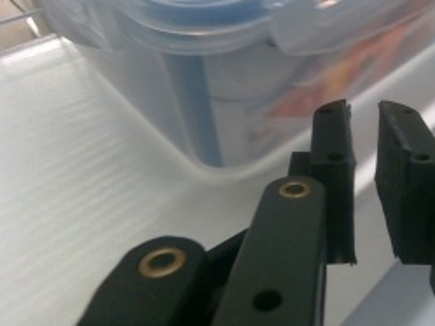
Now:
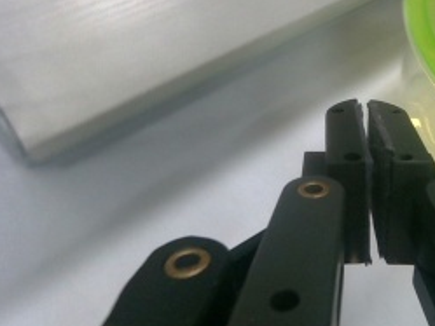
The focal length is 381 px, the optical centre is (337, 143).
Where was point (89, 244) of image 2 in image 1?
out of view
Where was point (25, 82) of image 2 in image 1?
out of view
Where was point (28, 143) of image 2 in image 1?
out of view
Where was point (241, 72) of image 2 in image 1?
out of view
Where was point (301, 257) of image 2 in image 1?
on the gripper
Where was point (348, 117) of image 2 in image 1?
on the gripper
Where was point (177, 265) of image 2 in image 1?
on the gripper
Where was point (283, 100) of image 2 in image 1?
out of view
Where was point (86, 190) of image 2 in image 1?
out of view
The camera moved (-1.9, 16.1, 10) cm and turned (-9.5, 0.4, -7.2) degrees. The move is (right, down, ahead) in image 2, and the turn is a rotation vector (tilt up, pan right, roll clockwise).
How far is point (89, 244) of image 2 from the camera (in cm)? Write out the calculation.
Same point in image 1: out of view, so can't triangulate
Depth ≈ 12.7 cm
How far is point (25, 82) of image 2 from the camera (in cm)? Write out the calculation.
Same point in image 1: out of view, so can't triangulate
Depth ≈ 13.8 cm
